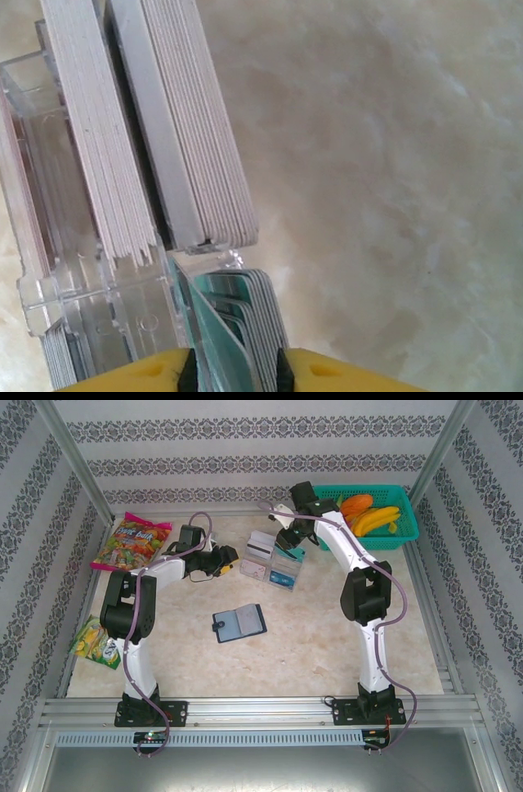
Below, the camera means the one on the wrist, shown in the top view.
what's the real distance point (x=253, y=346) to point (x=429, y=110)
a. 373 mm
b. 187 mm
c. 744 mm
=> b
Depth of point (x=53, y=11) from the viewer?
a. 71 mm
b. 125 mm
c. 221 mm
d. 389 mm
=> b
i need the depth for point (x=363, y=344)
a. 104 mm
b. 226 mm
c. 71 mm
d. 154 mm
=> b
